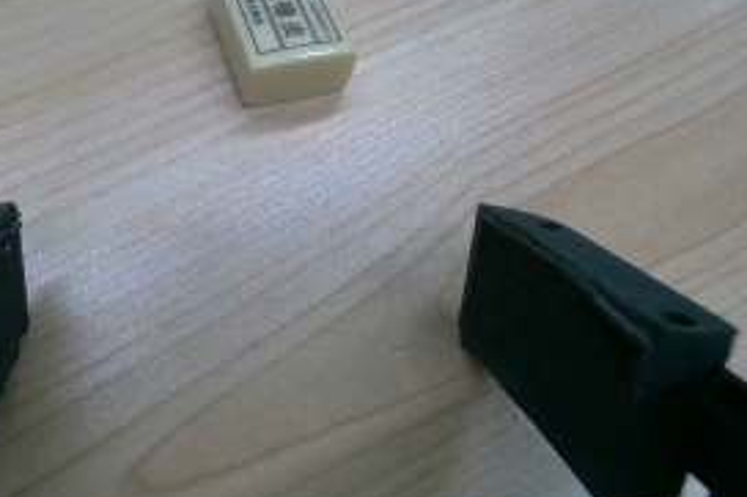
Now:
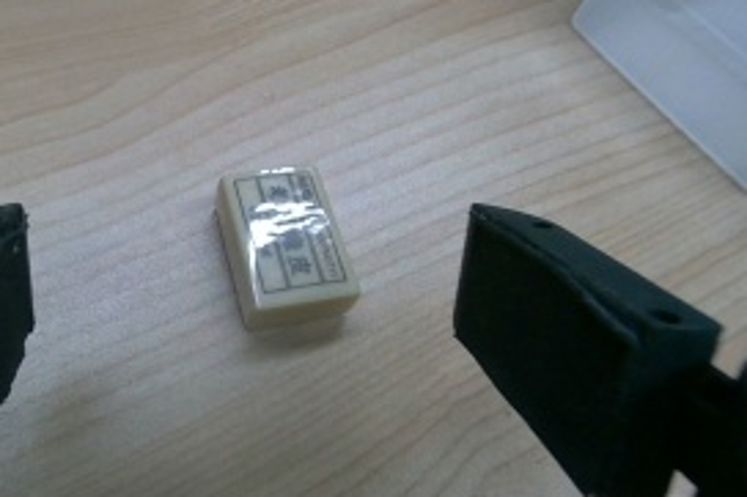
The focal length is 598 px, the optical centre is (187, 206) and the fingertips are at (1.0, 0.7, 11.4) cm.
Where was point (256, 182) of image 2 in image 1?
out of view
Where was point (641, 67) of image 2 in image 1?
out of view
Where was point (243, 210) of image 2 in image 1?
out of view
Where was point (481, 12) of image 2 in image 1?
out of view
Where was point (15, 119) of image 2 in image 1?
out of view
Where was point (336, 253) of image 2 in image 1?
[328, 17]
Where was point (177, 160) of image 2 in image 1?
out of view
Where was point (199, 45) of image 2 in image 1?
out of view
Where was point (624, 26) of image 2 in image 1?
out of view
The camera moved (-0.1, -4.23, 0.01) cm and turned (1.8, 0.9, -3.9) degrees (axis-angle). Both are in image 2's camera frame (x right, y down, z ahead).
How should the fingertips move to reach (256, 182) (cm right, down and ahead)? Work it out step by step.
Same point in image 1: out of view, so can't triangulate
Estimated depth ~ 13.1 cm
Right of the camera = (x - centre x) * depth / focal length = (256 - 187) * 13.1 / 598 = 1.5 cm
Down from the camera = (y - centre y) * depth / focal length = (182 - 206) * 13.1 / 598 = -0.5 cm
Offset = (right, down, depth) - fingertips = (1.5, -0.5, 13.1) - (1.0, 0.7, 11.4) = (0.5, -1.2, 1.7) cm
Between the fingers? no
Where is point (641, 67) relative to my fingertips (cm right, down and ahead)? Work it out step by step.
Same point in image 1: out of view, so can't triangulate
Estimated depth ~ 16.5 cm
Right of the camera ~ 12.7 cm
Down from the camera ~ -3.9 cm
Offset = (right, down, depth) - fingertips = (12.7, -3.9, 16.5) - (1.0, 0.7, 11.4) = (11.7, -4.6, 5.1) cm
Between the fingers? no
